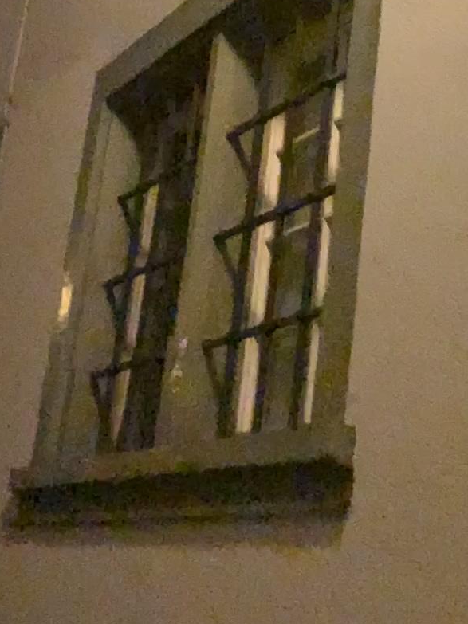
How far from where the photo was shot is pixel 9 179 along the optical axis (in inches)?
191

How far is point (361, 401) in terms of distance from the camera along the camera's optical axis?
7.92ft

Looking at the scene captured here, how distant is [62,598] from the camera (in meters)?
3.50

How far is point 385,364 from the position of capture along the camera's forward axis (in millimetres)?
2357

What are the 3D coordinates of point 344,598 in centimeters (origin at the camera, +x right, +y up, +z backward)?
(19, -50, -231)

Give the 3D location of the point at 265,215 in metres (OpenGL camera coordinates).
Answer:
(0.08, 0.24, -3.15)

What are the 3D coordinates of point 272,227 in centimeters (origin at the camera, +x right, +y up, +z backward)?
(9, 21, -311)

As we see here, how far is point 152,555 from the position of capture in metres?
3.07

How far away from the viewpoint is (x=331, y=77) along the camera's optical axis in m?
3.03

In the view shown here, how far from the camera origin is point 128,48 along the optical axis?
155 inches

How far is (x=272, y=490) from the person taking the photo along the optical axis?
259 cm

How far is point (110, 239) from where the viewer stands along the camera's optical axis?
4124 millimetres
